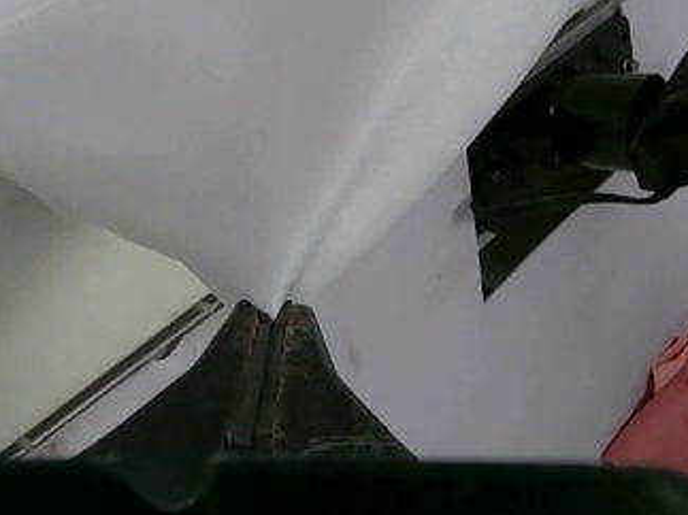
Depth order question: does the surface at (488, 135) come after the surface at (316, 424) going away from the camera?
Yes
Depth order question: does the surface at (331, 471) come after the surface at (516, 403) going away from the camera?
No
Depth order question: does the surface at (508, 358) come after the surface at (665, 284) going away from the camera?
No
Guess how far the surface at (318, 418) is from the lens. I need it in centimeters. A rough figure will do. Don't use digits.
Nine centimetres
Could you tell me how far apart the surface at (516, 403) and the surface at (331, 471) really are (centimeters)? A rough figure will do. Don't use digits.
Fifty-nine centimetres
Tell me the distance between the surface at (508, 358) and the surface at (665, 284). I need it in centimeters. A rough figure will do. Don't use digits.
Twenty-six centimetres
